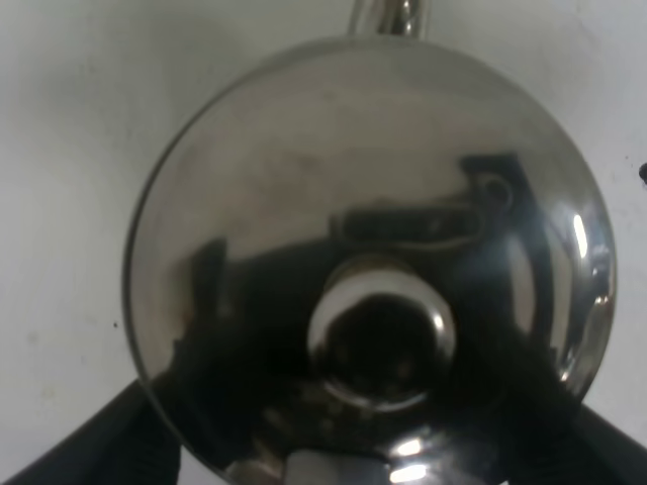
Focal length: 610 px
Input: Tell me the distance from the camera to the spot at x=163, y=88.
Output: Around 18.7 centimetres.
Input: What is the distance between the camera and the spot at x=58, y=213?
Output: Around 19.2 centimetres.
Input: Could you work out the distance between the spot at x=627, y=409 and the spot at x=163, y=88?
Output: Around 17.5 centimetres.
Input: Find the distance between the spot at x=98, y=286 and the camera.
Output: Around 19.3 centimetres.
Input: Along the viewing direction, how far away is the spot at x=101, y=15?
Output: Around 18.9 centimetres.
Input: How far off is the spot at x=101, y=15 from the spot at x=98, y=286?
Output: Around 8.3 centimetres.
